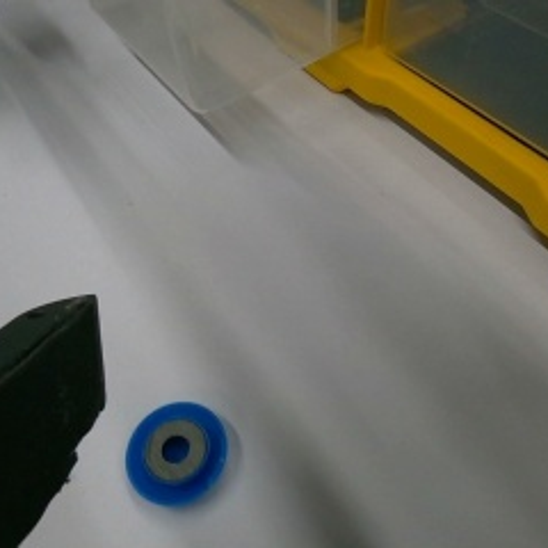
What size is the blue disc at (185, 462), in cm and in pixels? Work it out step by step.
Real size ~ 2.8 cm
Opposite edges: (143, 420), (211, 488)
Apparent size = sqrt((211 - 143)**2 + (488 - 420)**2) = 96 px
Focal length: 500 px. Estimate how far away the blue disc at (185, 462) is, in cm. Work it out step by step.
Depth = focal length * real size / apparent size = 500 * 2.8 / 96 = 14.6 cm
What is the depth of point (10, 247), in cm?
19.7
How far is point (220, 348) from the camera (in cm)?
16.8
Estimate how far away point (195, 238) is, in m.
0.195
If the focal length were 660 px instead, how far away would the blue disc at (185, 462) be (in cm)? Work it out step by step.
Depth = focal length * real size / apparent size = 660 * 2.8 / 96 = 19.2 cm
